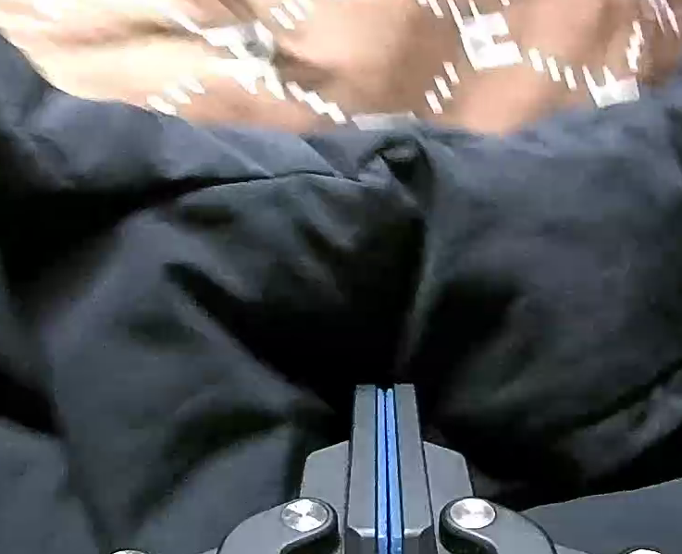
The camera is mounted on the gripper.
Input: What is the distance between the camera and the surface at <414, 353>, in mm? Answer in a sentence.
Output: The surface at <414, 353> sits 126 mm from the camera.
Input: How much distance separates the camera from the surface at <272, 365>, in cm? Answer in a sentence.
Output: Relative to the camera, the surface at <272, 365> sits at a depth of 12.3 cm.
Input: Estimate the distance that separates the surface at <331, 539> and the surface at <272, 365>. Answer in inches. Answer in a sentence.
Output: Measured point to point, the surface at <331, 539> and the surface at <272, 365> are 2.1 in apart.
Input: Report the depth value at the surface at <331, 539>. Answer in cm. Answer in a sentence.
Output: Seen from the camera, the surface at <331, 539> lies at a depth of 7.5 cm.
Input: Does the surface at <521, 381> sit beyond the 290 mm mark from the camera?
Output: no
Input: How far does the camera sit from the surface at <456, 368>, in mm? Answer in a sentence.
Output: From the lens, the surface at <456, 368> is about 130 mm away.
